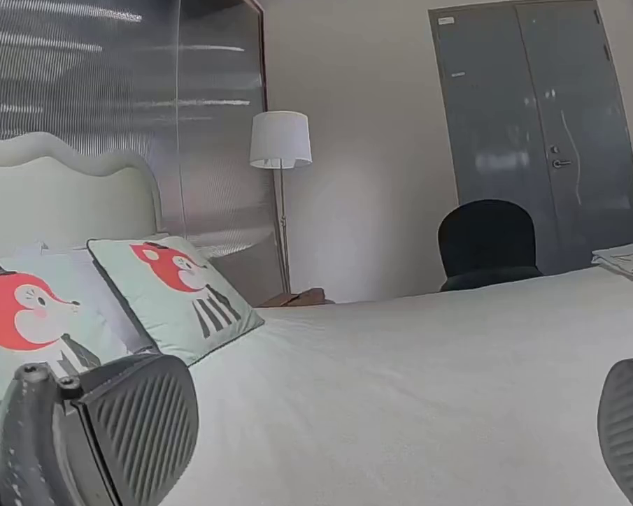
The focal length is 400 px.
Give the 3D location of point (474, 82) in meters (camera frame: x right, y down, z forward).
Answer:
(1.133, -1.233, 2.540)

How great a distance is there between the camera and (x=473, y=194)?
2641mm

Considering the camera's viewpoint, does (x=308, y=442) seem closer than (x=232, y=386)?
Yes

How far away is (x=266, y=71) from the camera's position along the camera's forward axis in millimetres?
2950

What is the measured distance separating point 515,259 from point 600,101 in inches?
68.22

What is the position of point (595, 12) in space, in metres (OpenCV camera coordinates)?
(2.160, -1.856, 2.172)

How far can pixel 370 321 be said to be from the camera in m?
1.111

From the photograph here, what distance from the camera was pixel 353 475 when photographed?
17.19 inches

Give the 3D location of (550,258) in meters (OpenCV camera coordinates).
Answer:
(1.672, 0.093, 2.551)

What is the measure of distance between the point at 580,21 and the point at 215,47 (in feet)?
9.053

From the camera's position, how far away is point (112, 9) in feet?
4.454

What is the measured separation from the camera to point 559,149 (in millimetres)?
2431

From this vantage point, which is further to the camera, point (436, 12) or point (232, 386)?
point (436, 12)

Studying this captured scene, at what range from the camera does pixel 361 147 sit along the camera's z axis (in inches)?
110.21

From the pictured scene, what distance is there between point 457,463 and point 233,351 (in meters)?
0.698

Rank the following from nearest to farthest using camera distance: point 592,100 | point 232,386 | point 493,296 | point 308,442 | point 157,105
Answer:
point 308,442, point 232,386, point 493,296, point 157,105, point 592,100

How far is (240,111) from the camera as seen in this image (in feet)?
8.442

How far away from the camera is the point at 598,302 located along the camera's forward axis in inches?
31.23

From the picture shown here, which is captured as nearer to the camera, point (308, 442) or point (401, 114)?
point (308, 442)

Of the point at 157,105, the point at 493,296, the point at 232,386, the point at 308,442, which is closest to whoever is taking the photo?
the point at 308,442

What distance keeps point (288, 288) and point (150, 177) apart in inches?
61.18

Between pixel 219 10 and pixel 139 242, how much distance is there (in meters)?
1.971

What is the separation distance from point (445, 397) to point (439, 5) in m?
2.960
